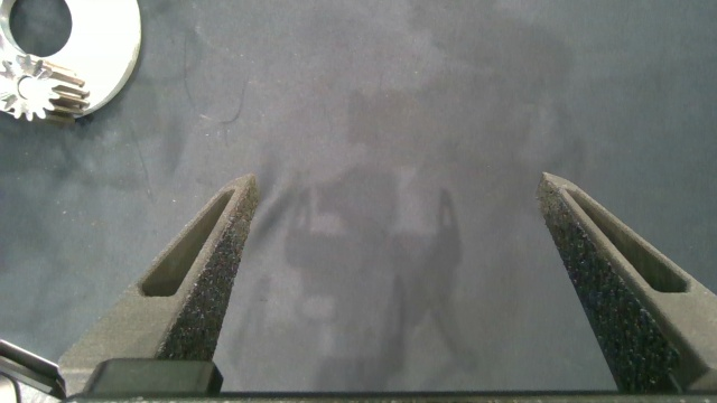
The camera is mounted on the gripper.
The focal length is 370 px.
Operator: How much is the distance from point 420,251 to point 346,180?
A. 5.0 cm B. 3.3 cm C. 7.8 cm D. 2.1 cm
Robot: C
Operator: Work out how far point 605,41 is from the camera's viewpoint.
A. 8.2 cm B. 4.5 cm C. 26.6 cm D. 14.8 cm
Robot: C
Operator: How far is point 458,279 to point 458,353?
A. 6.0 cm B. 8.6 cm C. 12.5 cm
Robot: A
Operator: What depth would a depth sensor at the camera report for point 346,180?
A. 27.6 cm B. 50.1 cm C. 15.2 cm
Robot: A
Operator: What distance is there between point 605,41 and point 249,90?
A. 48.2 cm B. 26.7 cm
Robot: B
